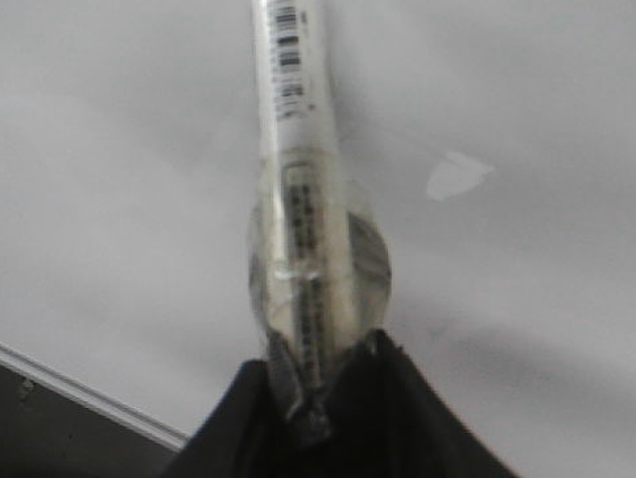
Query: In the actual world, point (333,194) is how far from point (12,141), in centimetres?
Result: 16.4 centimeters
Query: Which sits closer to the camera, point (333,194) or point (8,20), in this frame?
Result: point (333,194)
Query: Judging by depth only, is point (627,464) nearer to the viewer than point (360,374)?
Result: no
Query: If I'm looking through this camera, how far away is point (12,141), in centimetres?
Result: 23.3 centimeters
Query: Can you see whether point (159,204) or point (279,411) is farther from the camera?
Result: point (159,204)
